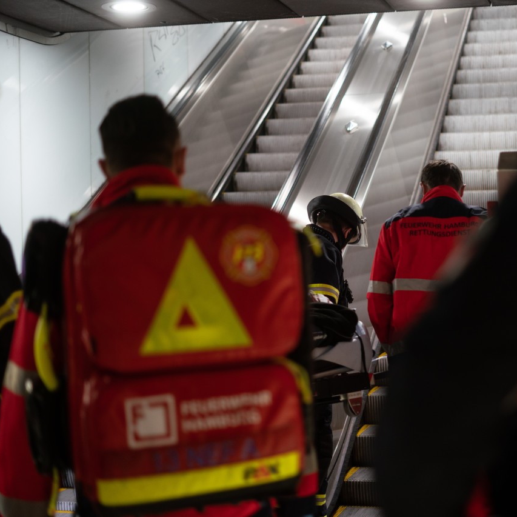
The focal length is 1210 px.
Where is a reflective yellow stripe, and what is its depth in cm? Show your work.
Position in the image: (197, 480)
Edge pixels: (98, 496), (299, 465)
Span in the image = √((299 − 98)² + (496 − 465)²) = 203 px
Actual span ≈ 35.5 cm
Depth = focal length × actual span / span in the image = 1210 × 35.5 / 203 = 211.6 cm
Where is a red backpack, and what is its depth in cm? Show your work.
Position in the image: (187, 356)
Edge pixels: (180, 205), (191, 505)
Span in the image = √((191 − 180)² + (505 − 205)²) = 300 px
Actual span ≈ 52.0 cm
Depth = focal length × actual span / span in the image = 1210 × 52.0 / 300 = 209.7 cm
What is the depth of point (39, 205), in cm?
529.1
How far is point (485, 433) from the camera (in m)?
1.62
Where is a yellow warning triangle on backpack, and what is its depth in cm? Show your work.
Position in the image: (194, 310)
Edge pixels: (193, 239), (193, 351)
Span in the image = 351 − 239 = 112 px
Actual span ≈ 19.3 cm
Depth = focal length × actual span / span in the image = 1210 × 19.3 / 112 = 208.5 cm
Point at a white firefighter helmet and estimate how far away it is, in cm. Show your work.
Position in the image: (342, 212)
Edge pixels: (315, 197), (367, 235)
Span in the image = √((367 − 315)² + (235 − 197)²) = 64 px
Actual span ≈ 21.1 cm
Depth = focal length × actual span / span in the image = 1210 × 21.1 / 64 = 398.9 cm
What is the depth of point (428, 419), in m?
1.61
